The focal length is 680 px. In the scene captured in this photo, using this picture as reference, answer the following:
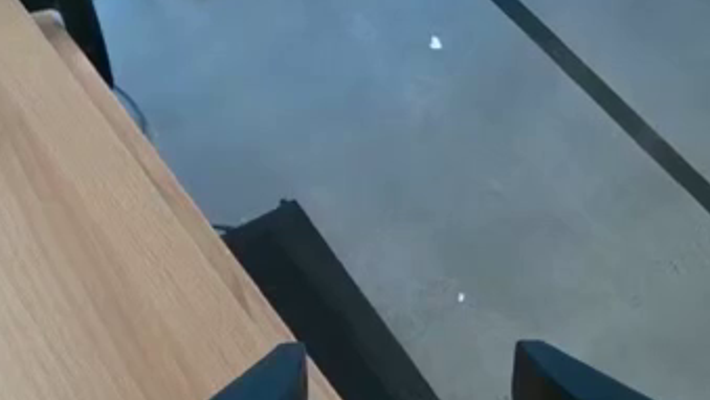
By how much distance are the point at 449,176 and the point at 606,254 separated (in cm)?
41.1

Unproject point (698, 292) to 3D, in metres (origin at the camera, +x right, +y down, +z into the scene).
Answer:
(0.812, 0.219, 1.583)

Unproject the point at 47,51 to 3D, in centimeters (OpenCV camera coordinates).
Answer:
(-15.5, -7.5, 34.8)

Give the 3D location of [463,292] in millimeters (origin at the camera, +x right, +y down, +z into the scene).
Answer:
(238, 203, 1473)

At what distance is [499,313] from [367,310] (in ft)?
2.306

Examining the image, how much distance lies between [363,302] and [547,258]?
32.75 inches

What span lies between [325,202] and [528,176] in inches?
20.00

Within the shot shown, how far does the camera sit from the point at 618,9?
2.007 metres

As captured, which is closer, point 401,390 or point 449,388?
point 401,390

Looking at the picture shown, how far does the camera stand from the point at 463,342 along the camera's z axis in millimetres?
1415

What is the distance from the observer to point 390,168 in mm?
1595

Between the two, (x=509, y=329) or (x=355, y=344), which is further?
(x=509, y=329)

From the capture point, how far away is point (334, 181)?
1.554 m

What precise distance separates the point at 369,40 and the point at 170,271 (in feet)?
5.060

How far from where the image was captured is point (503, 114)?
1.737 m

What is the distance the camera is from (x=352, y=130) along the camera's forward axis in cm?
163.1

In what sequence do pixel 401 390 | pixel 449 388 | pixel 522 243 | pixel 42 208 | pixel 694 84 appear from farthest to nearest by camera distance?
pixel 694 84 → pixel 522 243 → pixel 449 388 → pixel 401 390 → pixel 42 208

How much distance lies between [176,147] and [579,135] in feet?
3.263

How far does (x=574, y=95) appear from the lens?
1810 millimetres

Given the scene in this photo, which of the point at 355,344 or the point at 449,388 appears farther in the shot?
the point at 449,388

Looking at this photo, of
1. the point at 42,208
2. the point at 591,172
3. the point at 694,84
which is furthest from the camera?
the point at 694,84

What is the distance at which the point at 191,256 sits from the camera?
31.0 cm

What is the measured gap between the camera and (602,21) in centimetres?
196.9
